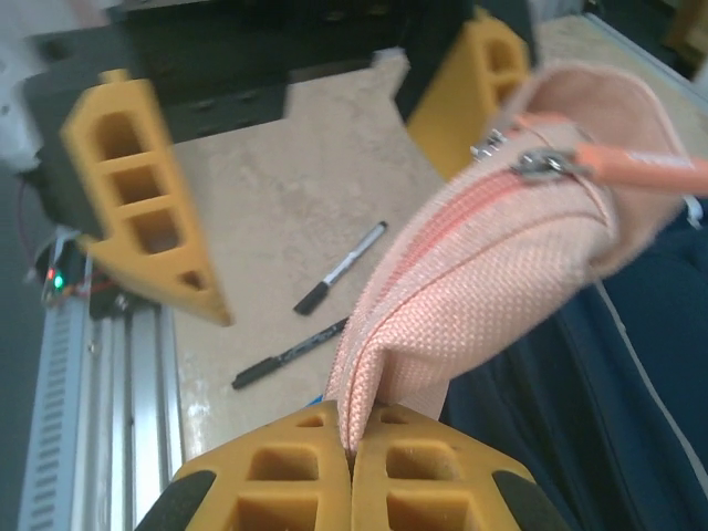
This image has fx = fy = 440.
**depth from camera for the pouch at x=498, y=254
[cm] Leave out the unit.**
6.7

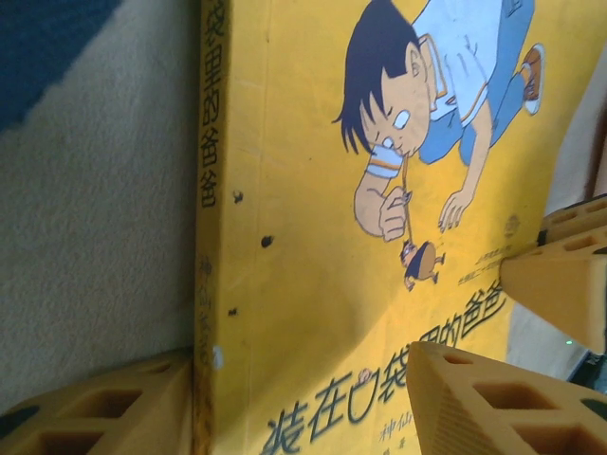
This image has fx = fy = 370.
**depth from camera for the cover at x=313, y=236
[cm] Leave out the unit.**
8.3

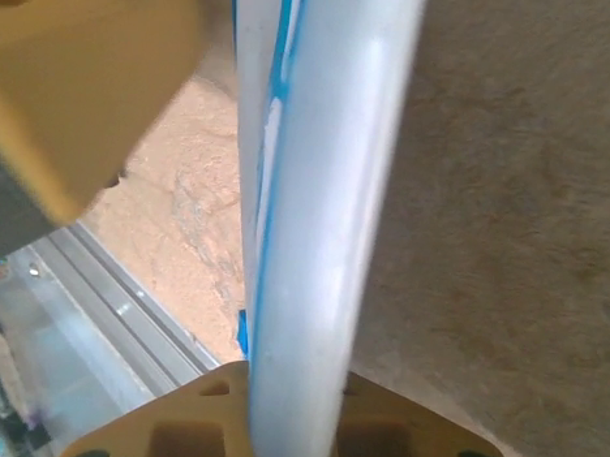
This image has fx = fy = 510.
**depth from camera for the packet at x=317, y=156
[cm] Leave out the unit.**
4.9

